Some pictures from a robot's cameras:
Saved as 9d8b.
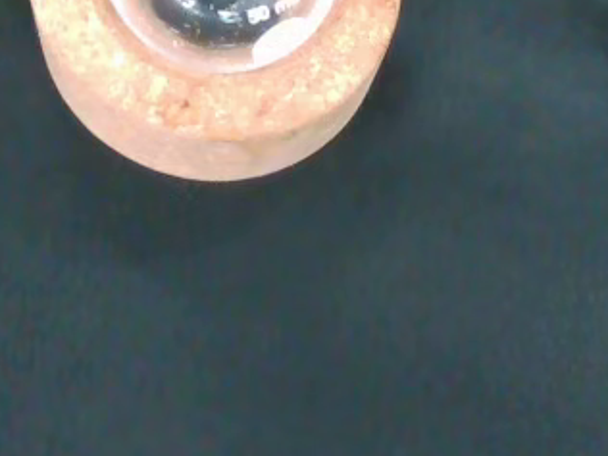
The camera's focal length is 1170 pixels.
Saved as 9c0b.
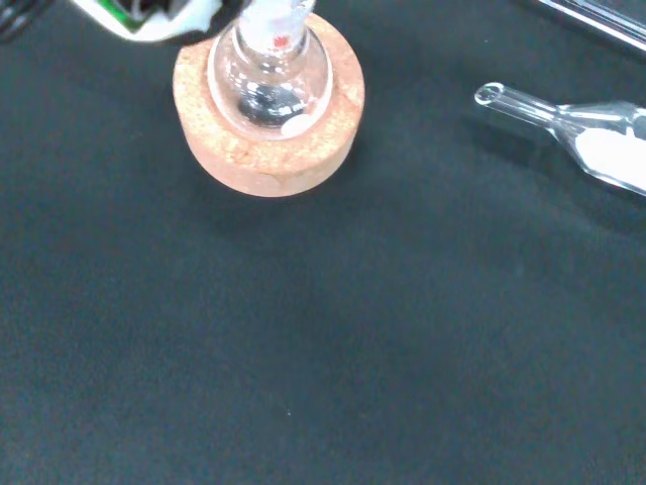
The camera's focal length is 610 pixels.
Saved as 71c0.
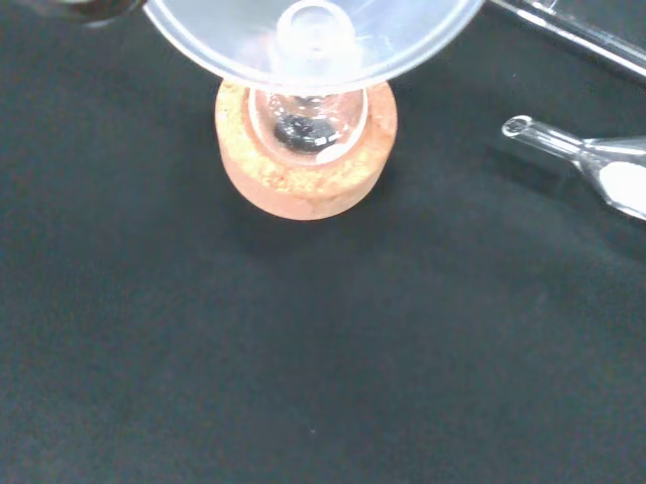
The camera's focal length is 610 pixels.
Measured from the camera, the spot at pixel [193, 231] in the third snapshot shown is 0.275 meters away.
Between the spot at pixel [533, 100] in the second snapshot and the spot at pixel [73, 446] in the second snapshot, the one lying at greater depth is the spot at pixel [533, 100] in the second snapshot.
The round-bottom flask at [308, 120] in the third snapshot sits 0.253 meters from the camera.
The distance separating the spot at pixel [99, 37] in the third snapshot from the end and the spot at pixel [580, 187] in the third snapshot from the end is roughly 0.118 meters.
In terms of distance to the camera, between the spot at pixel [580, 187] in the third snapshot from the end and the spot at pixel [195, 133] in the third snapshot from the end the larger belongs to the spot at pixel [580, 187] in the third snapshot from the end.
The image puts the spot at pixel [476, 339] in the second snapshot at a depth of 0.266 meters.
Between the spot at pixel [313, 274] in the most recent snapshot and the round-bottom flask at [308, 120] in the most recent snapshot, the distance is 0.069 meters.
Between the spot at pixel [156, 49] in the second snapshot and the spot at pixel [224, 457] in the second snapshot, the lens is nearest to the spot at pixel [224, 457] in the second snapshot.
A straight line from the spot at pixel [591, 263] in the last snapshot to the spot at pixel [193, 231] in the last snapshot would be 0.185 meters long.
